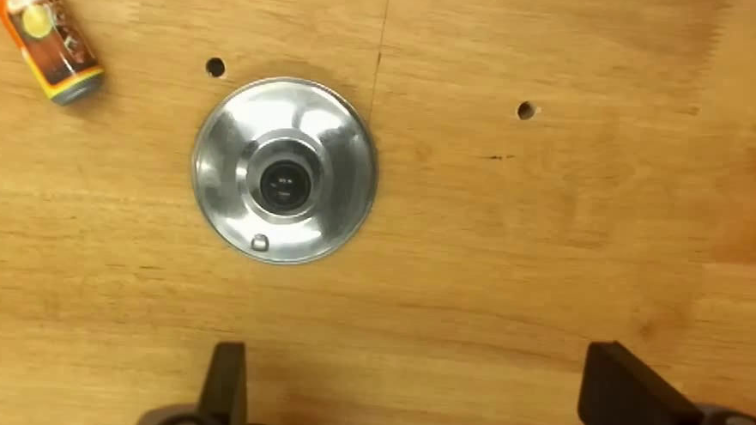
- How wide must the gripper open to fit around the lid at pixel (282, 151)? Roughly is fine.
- 4 inches
